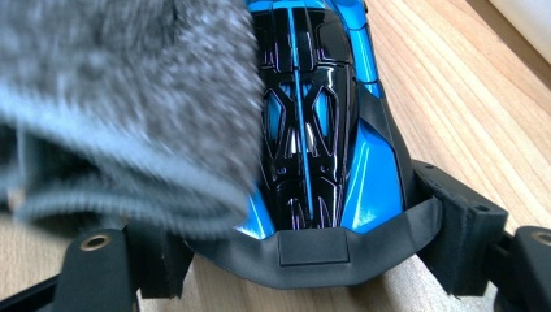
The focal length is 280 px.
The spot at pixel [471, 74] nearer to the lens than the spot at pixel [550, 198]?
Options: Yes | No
No
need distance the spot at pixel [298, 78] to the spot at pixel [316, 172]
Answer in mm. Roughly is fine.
27 millimeters.
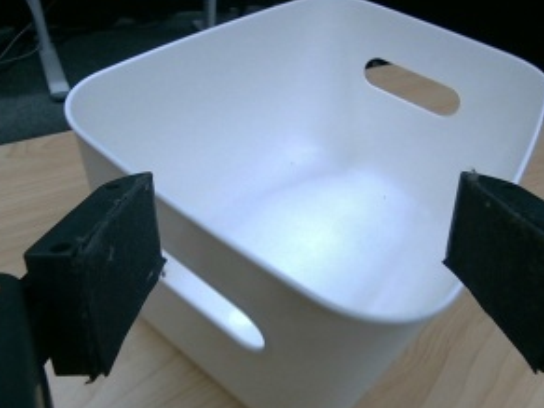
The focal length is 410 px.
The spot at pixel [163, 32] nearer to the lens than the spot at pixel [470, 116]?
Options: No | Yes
No
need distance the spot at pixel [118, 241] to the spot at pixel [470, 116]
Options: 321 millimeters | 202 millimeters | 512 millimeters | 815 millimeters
321 millimeters
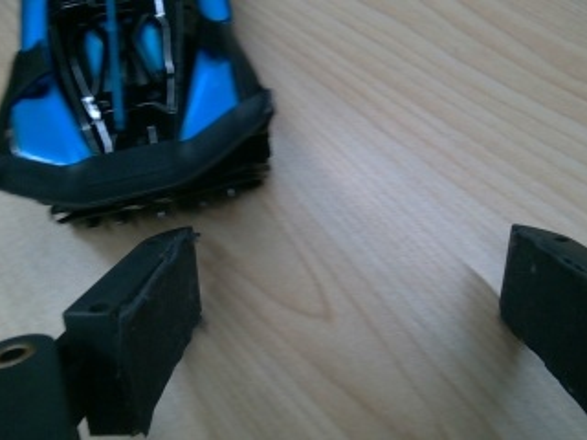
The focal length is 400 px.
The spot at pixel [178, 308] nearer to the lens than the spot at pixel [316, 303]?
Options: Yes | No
Yes
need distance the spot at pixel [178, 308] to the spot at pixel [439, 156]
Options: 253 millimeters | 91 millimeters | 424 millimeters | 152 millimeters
91 millimeters
